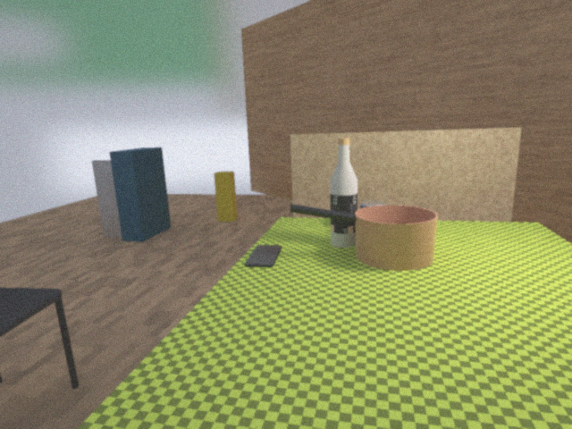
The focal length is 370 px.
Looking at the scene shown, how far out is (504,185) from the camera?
4.836 feet

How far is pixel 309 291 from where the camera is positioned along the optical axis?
2.602ft

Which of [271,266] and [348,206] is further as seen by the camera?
[348,206]

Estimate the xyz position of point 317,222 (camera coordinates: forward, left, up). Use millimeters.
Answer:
(1336, -113, -27)

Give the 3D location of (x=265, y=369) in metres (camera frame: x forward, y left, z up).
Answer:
(0.549, 0.029, -0.227)

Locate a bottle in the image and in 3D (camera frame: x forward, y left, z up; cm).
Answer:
(343, 197), at (102.5, -15.8, 4.5)

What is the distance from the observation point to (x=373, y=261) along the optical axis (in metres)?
0.907

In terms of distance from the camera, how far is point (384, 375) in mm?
526

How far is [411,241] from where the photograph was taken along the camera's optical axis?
0.864m

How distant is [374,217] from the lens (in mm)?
1045

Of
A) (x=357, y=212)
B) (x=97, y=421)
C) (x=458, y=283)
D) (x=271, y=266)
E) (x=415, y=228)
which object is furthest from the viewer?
(x=357, y=212)

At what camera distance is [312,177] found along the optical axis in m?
1.640

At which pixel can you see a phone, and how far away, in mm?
(264, 256), 993 mm

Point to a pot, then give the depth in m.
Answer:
(388, 238), 0.870 m

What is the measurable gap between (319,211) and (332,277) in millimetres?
180

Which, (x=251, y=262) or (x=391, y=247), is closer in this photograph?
(x=391, y=247)

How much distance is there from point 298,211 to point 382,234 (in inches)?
8.54

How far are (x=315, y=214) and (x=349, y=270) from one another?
0.543ft

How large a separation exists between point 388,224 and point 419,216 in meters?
0.189

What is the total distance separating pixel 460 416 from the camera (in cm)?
45.0
